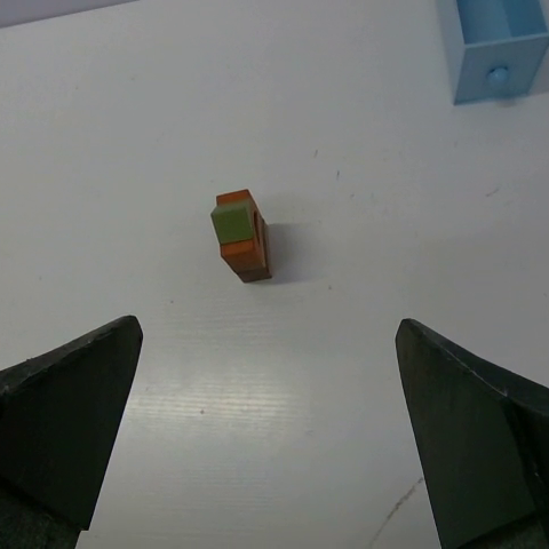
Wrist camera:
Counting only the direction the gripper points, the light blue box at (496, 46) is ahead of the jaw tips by 32.3 cm.
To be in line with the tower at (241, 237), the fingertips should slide 2.9 cm left.
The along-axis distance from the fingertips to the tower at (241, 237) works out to 17.6 cm.
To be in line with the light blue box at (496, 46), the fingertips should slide 19.1 cm right.
